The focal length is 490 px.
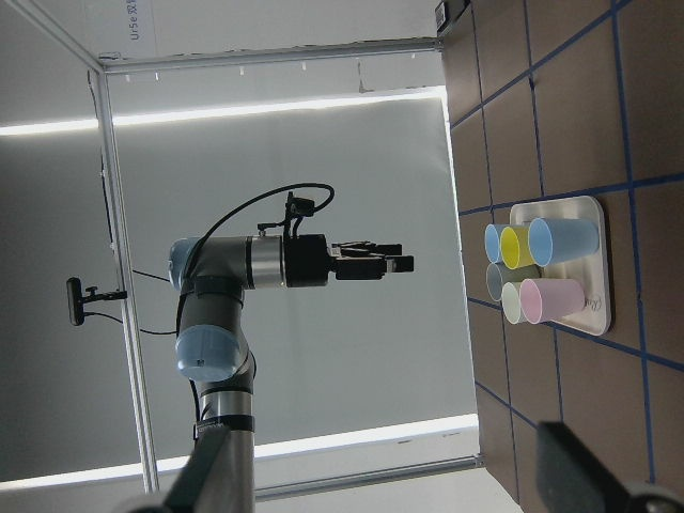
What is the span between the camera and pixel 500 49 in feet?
3.34

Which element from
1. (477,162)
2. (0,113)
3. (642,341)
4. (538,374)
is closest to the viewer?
(642,341)

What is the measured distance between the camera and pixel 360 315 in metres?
2.58

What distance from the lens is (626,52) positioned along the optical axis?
0.65 m

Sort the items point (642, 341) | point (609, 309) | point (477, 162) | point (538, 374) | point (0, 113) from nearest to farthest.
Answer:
point (642, 341) → point (609, 309) → point (538, 374) → point (477, 162) → point (0, 113)

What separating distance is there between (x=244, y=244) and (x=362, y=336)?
2.03m

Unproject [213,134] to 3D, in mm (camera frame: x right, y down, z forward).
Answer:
(-681, -605, 2499)

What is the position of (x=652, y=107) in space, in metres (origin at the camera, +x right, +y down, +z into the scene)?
(0.384, -0.185, 0.621)

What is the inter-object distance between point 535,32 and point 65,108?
2315mm

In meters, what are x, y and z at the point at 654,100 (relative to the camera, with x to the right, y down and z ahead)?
(0.384, -0.191, 0.615)

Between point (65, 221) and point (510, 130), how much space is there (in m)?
2.23

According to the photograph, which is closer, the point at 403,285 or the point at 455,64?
the point at 455,64

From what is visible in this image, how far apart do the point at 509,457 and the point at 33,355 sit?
230.9 centimetres

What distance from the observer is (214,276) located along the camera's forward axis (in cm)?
59.9

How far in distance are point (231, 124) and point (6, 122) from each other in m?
1.07

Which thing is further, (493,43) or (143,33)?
(143,33)

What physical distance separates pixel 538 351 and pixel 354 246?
55.7cm

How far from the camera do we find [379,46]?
1369 mm

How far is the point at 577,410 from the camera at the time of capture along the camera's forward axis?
880mm

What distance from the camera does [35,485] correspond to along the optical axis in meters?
2.46

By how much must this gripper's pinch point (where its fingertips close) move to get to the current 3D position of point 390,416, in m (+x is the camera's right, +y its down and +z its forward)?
(0.215, 0.800, 2.453)

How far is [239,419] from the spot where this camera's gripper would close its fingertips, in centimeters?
52.3

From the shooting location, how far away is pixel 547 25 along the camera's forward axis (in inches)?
32.86

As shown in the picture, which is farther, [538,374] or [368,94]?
[368,94]

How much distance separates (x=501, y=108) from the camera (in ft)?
3.42

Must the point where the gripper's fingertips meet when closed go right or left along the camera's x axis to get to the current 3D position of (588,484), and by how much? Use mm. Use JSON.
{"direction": "right", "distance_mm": 45}

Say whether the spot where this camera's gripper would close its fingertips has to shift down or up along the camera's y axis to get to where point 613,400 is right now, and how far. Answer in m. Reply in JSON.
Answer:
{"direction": "down", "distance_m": 0.169}
